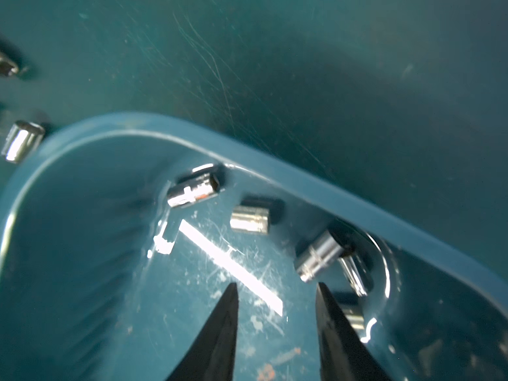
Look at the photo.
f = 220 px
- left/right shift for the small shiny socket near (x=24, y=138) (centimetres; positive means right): -14
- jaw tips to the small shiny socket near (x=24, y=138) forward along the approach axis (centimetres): 6
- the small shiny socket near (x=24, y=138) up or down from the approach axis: up
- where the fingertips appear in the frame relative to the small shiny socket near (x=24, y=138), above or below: below
